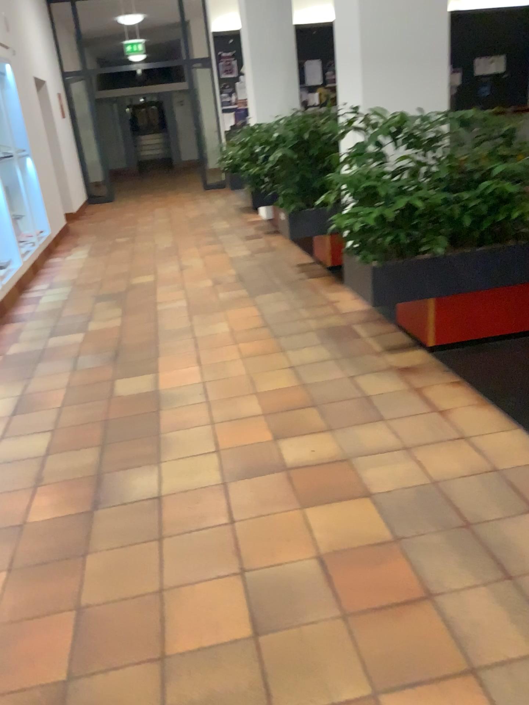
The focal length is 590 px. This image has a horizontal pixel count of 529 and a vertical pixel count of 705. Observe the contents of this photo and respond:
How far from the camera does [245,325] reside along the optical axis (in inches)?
155

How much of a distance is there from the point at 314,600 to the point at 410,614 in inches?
10.6

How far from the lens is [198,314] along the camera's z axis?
14.0ft

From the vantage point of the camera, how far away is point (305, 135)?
4.68m

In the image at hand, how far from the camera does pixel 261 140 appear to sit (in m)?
4.79

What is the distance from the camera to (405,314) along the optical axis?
3441 millimetres

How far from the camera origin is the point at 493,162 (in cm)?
292

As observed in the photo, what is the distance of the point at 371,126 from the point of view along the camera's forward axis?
3236 mm

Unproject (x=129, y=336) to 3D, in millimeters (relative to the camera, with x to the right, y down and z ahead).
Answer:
(-910, -60, 3994)

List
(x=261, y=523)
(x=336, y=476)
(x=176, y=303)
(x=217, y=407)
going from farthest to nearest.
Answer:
(x=176, y=303) → (x=217, y=407) → (x=336, y=476) → (x=261, y=523)

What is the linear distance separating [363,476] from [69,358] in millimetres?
2265

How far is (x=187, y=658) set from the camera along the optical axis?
61.2 inches

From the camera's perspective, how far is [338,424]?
2.59 meters

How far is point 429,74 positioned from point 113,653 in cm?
353

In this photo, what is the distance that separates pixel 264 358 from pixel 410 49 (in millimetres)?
2065

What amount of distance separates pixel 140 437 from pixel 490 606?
1.62 meters

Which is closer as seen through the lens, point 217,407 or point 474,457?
point 474,457

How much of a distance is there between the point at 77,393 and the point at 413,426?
181 centimetres

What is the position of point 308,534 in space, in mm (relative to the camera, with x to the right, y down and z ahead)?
(151, 630, 1951)

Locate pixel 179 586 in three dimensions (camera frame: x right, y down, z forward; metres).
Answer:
(-0.26, 0.74, 1.79)

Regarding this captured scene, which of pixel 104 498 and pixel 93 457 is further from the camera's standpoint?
pixel 93 457

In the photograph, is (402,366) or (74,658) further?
(402,366)

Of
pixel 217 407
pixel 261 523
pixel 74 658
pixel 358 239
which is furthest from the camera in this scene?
pixel 358 239
